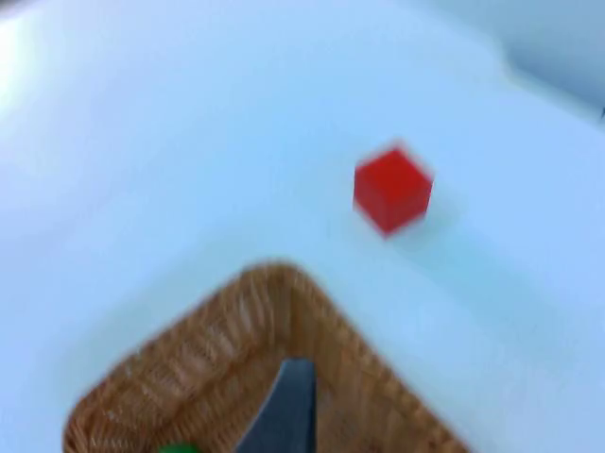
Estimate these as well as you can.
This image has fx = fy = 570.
Question: What's the depth of the point at (17, 378) in this frame? [millimetres] A rough figure will do.
Answer: Roughly 440 mm.

Question: Taking 200 mm as the threshold, is the point at (45, 435) beyond it from the camera? Yes or no?
Answer: yes

Question: The point at (179, 345) from the red cube seen at (392, 187), distance? [millimetres] A rough figure will do.
Answer: Just about 213 mm.

Question: Depth reading at the red cube seen at (392, 187)? [millimetres] A rough figure will do.
Answer: The red cube seen at (392, 187) sits about 474 mm away.

Question: Can you tell me whether the point at (179, 345) or the point at (48, 53) is closer to the camera?
Answer: I'd say the point at (179, 345).

Question: Depth of the point at (578, 224) from the viewer? [millimetres] A rough figure will do.
Answer: 508 mm or so.

Question: What's the camera's distance to the point at (556, 66)? [millimetres] A rough figure will do.
Answer: Depth: 616 mm.

Question: depth of the point at (30, 371)
[millimetres] A rough figure will do.
Answer: I'd say 443 mm.

